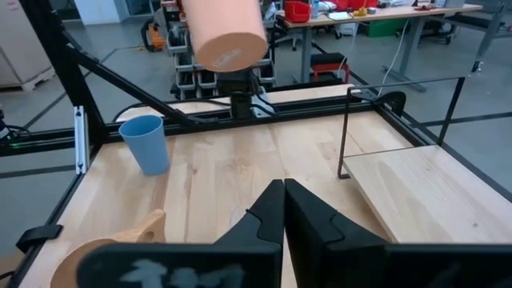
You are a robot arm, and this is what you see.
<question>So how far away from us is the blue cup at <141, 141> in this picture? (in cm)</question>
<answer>about 47.1 centimetres</answer>
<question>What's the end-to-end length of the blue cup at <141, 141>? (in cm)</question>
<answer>about 12.0 centimetres</answer>
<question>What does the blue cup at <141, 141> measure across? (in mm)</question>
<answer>about 63 millimetres</answer>
